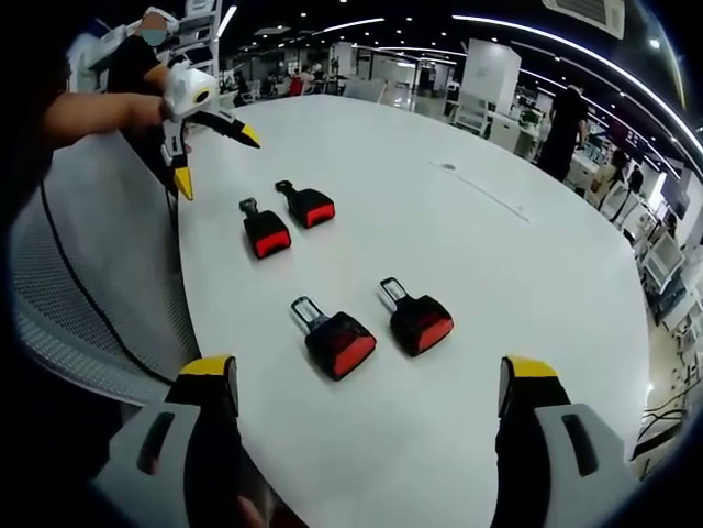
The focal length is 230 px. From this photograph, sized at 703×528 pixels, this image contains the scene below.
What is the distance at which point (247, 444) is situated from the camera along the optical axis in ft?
0.449

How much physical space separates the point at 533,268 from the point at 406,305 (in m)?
0.279

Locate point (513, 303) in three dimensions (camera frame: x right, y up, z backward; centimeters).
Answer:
(21.7, -5.6, -27.3)

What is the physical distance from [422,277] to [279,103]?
1418mm

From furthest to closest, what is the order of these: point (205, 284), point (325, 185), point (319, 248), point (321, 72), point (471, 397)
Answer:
point (321, 72) → point (325, 185) → point (319, 248) → point (205, 284) → point (471, 397)

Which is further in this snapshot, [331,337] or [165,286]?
[165,286]

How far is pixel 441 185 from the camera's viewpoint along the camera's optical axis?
509mm

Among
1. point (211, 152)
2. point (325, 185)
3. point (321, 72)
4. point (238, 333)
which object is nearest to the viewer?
point (238, 333)

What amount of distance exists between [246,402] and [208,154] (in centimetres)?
73.5

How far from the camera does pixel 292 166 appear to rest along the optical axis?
1.605 ft

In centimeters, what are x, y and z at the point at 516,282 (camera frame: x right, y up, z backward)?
(24.6, -2.9, -30.2)

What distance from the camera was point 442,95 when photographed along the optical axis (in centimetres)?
339.2

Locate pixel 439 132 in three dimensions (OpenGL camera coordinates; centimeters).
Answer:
(34.9, 56.1, -84.8)

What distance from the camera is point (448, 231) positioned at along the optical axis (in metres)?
0.373

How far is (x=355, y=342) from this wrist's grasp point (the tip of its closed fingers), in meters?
0.069

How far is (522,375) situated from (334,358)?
5.77 inches

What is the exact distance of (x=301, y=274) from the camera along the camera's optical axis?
280mm

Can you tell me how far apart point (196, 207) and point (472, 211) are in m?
0.562

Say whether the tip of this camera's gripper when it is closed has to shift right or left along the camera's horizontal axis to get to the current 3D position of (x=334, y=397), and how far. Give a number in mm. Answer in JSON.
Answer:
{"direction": "left", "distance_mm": 25}

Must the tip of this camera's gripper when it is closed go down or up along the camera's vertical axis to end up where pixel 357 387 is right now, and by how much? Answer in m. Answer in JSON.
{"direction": "down", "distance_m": 0.051}

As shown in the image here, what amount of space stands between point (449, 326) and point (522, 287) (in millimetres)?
178

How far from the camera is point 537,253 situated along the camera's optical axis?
0.364m

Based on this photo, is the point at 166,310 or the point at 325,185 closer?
the point at 166,310

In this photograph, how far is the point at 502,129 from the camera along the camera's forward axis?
2231mm

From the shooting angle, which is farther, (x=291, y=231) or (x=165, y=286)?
(x=291, y=231)

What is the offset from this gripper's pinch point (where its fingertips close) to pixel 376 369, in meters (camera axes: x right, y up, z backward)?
(0.013, -0.038, -0.079)

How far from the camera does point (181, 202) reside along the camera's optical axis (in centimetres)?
37.8
